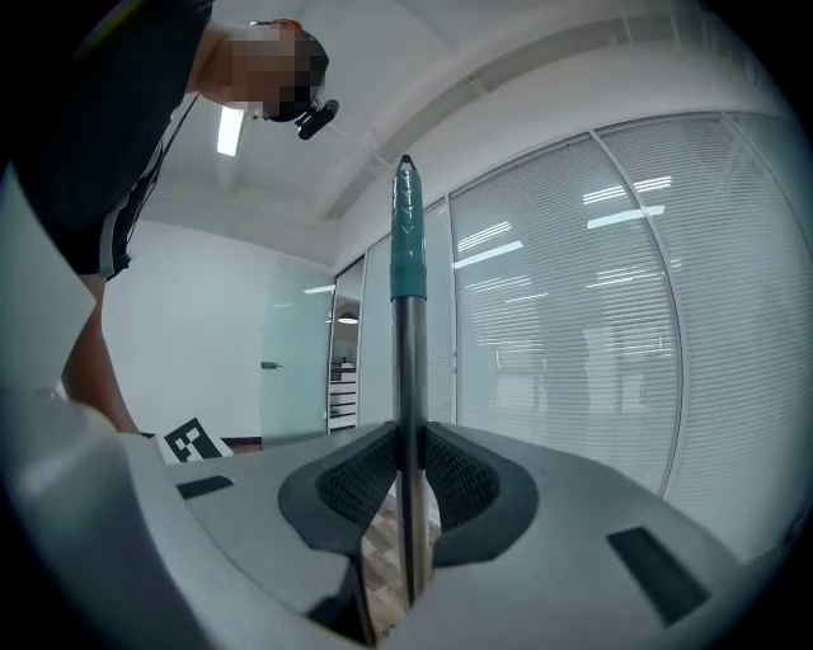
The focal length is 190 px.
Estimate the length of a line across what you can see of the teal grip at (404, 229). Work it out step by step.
Actual size: about 2.0 cm
Endpoints: (391, 229), (423, 229)
Size in the image = 423 - 391 = 32 px
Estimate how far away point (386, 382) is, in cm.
137.4
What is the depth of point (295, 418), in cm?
190.2
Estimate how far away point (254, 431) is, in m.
1.56
